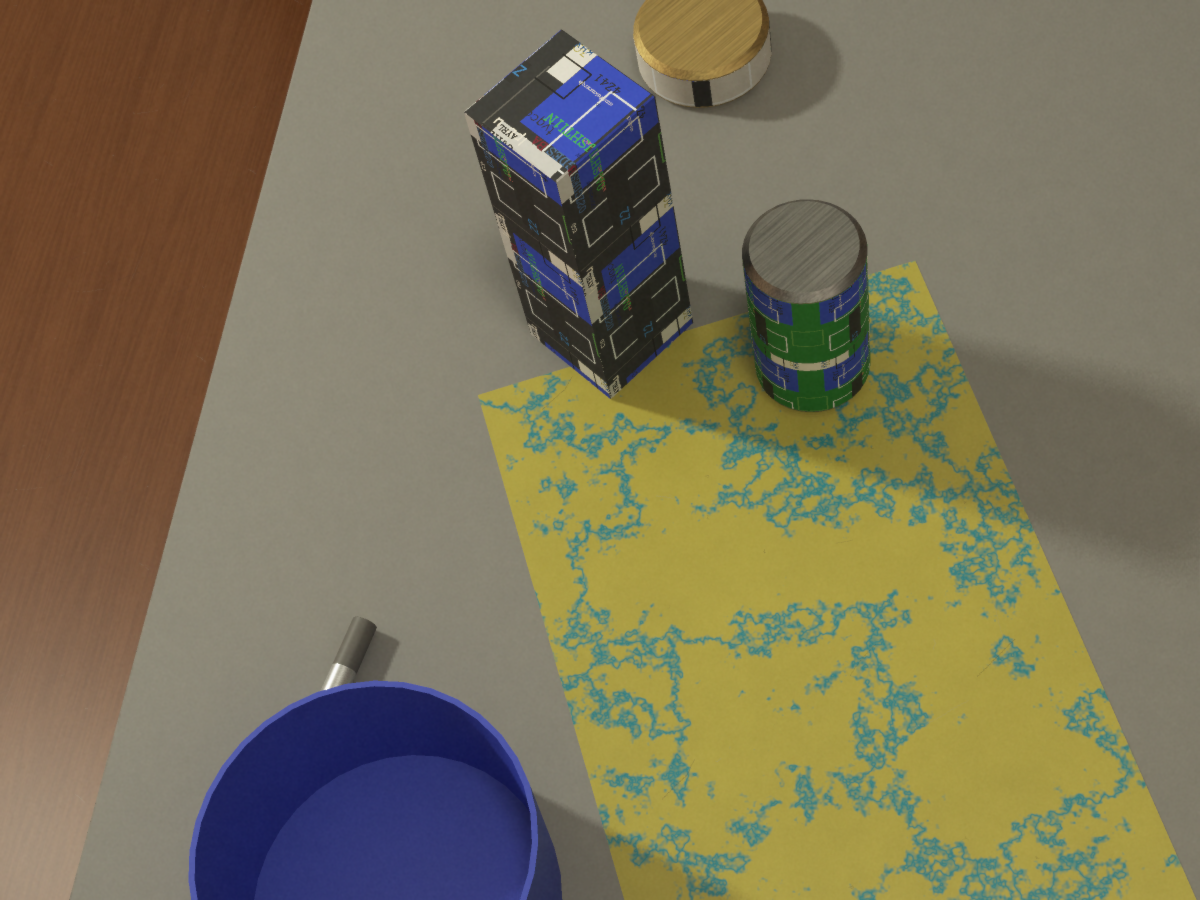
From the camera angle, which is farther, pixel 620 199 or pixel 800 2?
pixel 800 2

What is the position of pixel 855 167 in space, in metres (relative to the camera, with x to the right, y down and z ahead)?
(0.156, -0.172, 1.232)

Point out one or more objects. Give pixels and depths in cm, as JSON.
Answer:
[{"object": "box", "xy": [584, 210], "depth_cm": 102.6}, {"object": "battery", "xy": [350, 653], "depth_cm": 110.3}]

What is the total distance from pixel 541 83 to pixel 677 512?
25.8 cm

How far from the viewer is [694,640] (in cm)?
109.5

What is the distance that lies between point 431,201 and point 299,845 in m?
0.417

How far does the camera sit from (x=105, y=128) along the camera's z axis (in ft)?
8.194

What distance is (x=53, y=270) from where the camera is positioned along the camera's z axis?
7.880ft

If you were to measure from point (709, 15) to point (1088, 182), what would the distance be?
0.255m

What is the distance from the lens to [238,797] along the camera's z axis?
1.013m

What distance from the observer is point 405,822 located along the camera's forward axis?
1.063 m

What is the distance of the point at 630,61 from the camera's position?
1295 millimetres

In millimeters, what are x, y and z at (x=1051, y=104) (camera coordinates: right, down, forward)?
(276, -211, 1236)

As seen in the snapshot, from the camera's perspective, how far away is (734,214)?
1.227m

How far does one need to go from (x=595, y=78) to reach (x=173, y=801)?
446 millimetres

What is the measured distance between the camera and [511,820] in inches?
41.56

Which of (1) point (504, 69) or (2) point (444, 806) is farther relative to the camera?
(1) point (504, 69)

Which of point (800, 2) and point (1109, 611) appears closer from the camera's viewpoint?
point (1109, 611)
